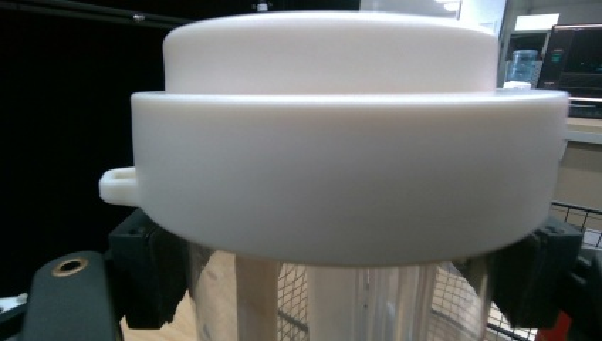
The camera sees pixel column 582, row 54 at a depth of 1.4 m.
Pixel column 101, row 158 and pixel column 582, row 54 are 2.0 m apart.
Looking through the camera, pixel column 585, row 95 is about 1.4 m away.
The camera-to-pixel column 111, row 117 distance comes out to 0.9 m.
